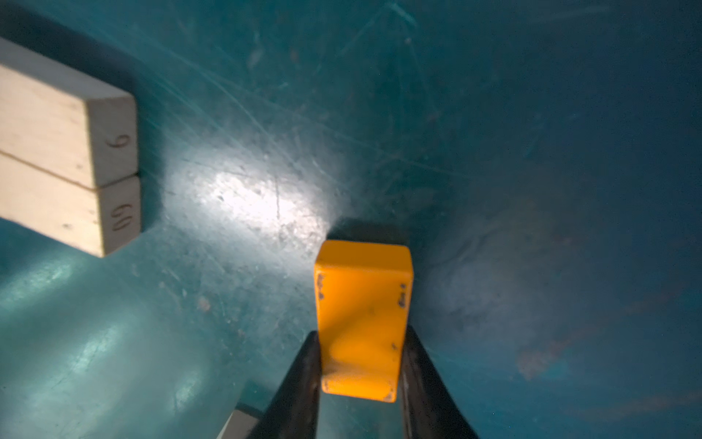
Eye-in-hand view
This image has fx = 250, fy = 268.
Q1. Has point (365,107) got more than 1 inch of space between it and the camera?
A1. Yes

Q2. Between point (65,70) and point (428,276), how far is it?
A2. 4.7 inches

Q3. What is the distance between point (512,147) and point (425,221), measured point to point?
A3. 1.1 inches

